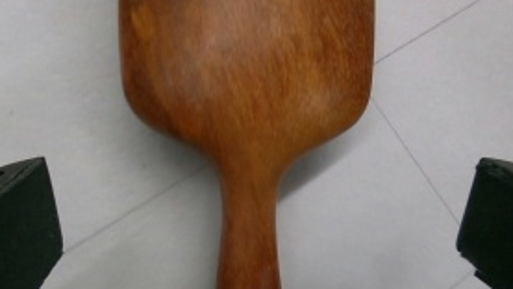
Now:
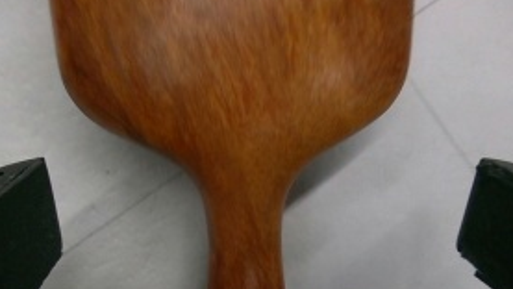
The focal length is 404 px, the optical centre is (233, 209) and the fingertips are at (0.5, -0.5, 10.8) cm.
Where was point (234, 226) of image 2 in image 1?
[242, 200]
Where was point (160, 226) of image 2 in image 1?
[183, 210]
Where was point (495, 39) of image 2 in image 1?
[443, 80]
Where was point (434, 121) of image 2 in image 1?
[396, 139]
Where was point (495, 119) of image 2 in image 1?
[444, 140]
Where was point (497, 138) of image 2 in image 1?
[446, 154]
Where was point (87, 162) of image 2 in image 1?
[129, 157]
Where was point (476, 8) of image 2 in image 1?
[427, 56]
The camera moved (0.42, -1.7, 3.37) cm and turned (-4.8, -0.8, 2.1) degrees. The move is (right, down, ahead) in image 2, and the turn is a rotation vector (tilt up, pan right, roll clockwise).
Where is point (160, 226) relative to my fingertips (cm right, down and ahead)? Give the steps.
Same point in image 1: (183, 210)
Lens distortion: small
Without the rotation = (183, 210) rotated by (4.8, 0.8, -2.1) degrees = (188, 178)
Disparity in y = 178 - 226 = -48 px
Pixels from centre = 178 - 209 = -31 px
Depth = (focal length * move down - pixels from centre * move ahead) / disparity = (404 * (-1.7) - (-31) * 3.37) / (-48) = (-686.8 - (-104.47)) / (-48) = -582.33 / (-48) = 12.1 cm
Right of the camera = (x - centre x) * depth / focal length = (160 - 233) * 12.1 / 404 = -2.2 cm
Down from the camera = (y - centre y) * depth / focal length = (226 - 209) * 12.1 / 404 = 0.5 cm
From the fingertips = (right, down, depth) - fingertips = (-2.2, 0.5, 12.1) - (0.5, -0.5, 10.8) = (-2.7, 1.0, 1.3) cm
Between the fingers? maybe
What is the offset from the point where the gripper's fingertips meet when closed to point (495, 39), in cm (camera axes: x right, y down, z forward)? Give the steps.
Same point in image 1: (443, 80)
Lens distortion: small
Without the rotation = (443, 80) rotated by (4.8, 0.8, -2.1) degrees = (451, 32)
Disparity in x = 451 - 495 = -44 px
Pixels from centre = 451 - 233 = 218 px
Depth = (focal length * move right - pixels from centre * move ahead) / disparity = (404 * 0.42 - 218 * 3.37) / (-44) = (169.68 - 734.66) / (-44) = -564.98 / (-44) = 12.8 cm
Right of the camera ≈ 8.4 cm
Down from the camera ≈ -5.5 cm
From the fingertips = (right, down, depth) - fingertips = (8.4, -5.5, 12.8) - (0.5, -0.5, 10.8) = (7.9, -5.0, 2.0) cm
Between the fingers? no
